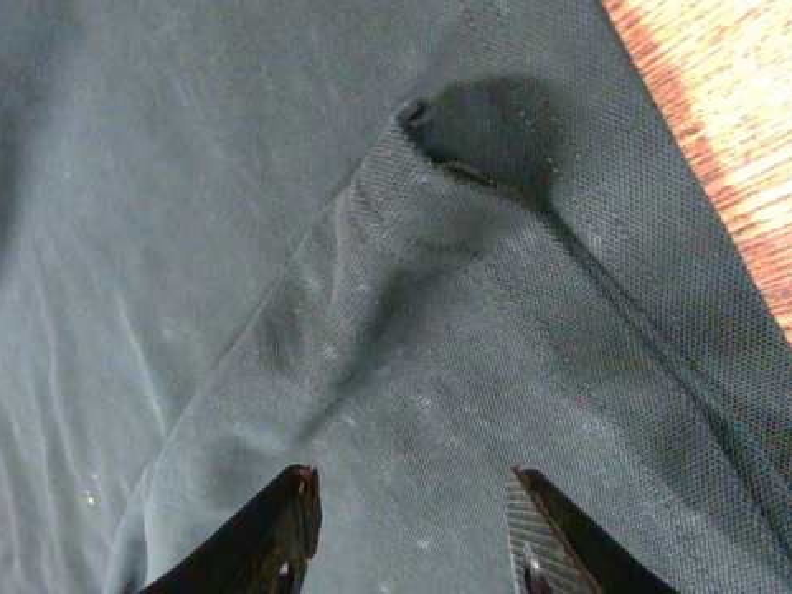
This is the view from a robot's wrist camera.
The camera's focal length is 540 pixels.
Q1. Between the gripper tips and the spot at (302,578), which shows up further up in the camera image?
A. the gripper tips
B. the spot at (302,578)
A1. A. the gripper tips

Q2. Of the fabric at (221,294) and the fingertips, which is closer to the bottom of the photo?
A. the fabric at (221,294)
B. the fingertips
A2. B. the fingertips

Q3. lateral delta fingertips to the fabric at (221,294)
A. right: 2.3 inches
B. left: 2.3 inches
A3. B. left: 2.3 inches

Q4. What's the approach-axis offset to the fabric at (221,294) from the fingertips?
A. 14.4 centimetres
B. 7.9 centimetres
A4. B. 7.9 centimetres

